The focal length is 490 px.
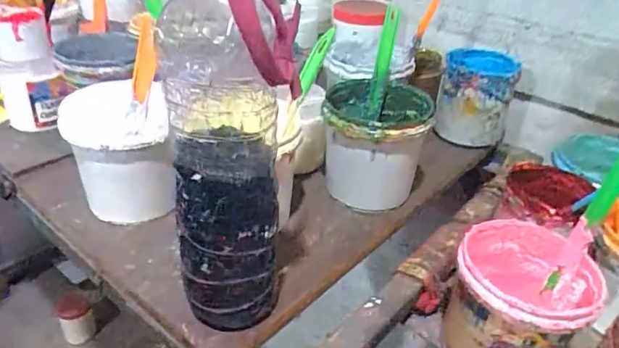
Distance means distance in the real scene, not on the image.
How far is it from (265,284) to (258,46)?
0.690 ft

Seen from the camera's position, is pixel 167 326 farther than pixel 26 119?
No

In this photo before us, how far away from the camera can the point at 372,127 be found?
0.53 metres

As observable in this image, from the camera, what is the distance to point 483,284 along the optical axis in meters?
0.44

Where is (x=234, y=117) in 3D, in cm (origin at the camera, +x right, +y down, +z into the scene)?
(-5.0, -3.7, 32.6)

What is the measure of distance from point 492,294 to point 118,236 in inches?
15.02

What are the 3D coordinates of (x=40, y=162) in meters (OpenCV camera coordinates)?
(-0.346, -0.014, 0.634)

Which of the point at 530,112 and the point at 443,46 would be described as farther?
the point at 443,46

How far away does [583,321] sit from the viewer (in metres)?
0.42

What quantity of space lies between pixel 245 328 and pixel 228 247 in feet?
0.35

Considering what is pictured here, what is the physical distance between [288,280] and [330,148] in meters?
0.17

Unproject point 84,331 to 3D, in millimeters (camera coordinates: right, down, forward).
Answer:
(-766, 537, 1674)

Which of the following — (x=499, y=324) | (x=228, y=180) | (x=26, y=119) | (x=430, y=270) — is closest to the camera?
(x=228, y=180)

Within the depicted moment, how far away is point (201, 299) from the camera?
416 millimetres

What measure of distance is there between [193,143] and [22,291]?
5.880 ft

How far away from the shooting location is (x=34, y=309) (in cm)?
174.4

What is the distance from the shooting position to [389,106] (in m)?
0.65

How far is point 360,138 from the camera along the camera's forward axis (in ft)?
1.78

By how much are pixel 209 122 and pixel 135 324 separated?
58.20 inches

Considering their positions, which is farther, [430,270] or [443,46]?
[443,46]

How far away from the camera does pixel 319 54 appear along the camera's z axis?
0.54 meters

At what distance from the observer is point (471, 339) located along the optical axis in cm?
47.2

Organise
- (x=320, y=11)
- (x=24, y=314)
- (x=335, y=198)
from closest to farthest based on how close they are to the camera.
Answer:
(x=335, y=198) < (x=320, y=11) < (x=24, y=314)
